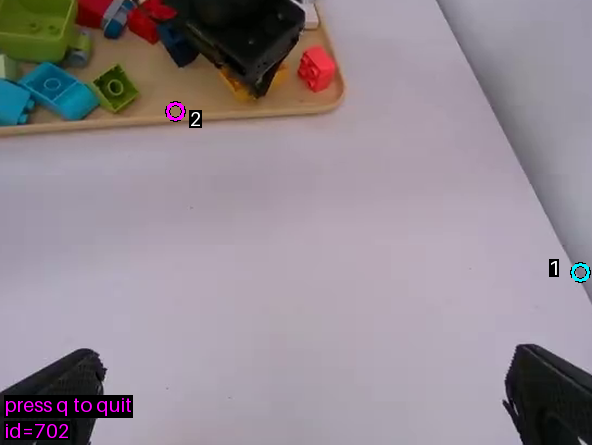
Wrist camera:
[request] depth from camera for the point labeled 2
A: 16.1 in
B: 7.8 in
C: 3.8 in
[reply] A
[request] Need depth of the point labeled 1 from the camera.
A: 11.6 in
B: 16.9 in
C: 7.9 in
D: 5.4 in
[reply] B
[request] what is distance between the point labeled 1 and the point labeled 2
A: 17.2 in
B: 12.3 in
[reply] A
